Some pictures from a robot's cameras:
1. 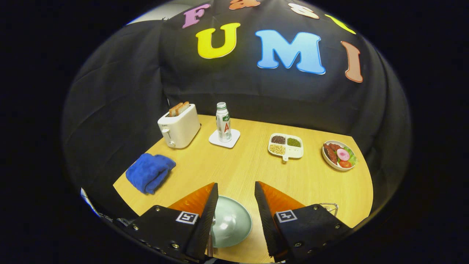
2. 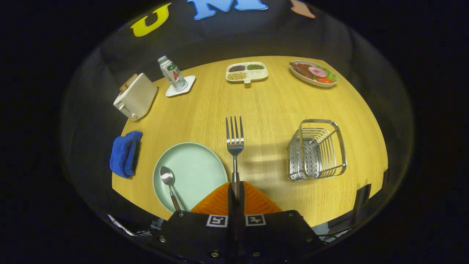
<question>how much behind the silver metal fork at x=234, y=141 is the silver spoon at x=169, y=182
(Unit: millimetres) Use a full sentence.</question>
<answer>The offset in depth of the silver spoon at x=169, y=182 relative to the silver metal fork at x=234, y=141 is 83 mm.</answer>
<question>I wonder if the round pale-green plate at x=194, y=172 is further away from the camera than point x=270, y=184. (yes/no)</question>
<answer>yes</answer>
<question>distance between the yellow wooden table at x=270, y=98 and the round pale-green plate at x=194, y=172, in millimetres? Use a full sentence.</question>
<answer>Taking depth into account, the yellow wooden table at x=270, y=98 and the round pale-green plate at x=194, y=172 are 308 mm apart.</answer>
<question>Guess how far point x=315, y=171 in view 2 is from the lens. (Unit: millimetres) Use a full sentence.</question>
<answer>Point x=315, y=171 in view 2 lies at roughly 208 mm from the camera.</answer>
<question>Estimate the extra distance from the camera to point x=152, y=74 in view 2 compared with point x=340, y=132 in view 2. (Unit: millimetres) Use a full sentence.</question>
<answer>How much farther point x=152, y=74 in view 2 is than point x=340, y=132 in view 2 from the camera: 410 mm.</answer>
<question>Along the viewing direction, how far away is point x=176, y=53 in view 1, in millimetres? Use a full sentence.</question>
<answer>Point x=176, y=53 in view 1 lies at roughly 602 mm from the camera.</answer>
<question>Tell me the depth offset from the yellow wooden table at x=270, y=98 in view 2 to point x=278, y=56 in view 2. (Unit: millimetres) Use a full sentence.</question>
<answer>The offset in depth of point x=278, y=56 in view 2 relative to the yellow wooden table at x=270, y=98 in view 2 is 149 mm.</answer>
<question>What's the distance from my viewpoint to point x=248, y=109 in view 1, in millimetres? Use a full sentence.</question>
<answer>From the look of it, point x=248, y=109 in view 1 is 723 mm from the camera.</answer>
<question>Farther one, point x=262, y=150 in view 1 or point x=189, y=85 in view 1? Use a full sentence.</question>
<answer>Depth comparison of point x=262, y=150 in view 1 and point x=189, y=85 in view 1: the farther is point x=189, y=85 in view 1.</answer>
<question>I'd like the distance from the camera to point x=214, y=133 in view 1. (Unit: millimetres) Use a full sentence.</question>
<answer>The estimated depth of point x=214, y=133 in view 1 from the camera is 629 mm.</answer>
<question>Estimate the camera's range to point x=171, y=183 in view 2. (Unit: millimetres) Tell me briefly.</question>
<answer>Point x=171, y=183 in view 2 sits 242 mm from the camera.</answer>
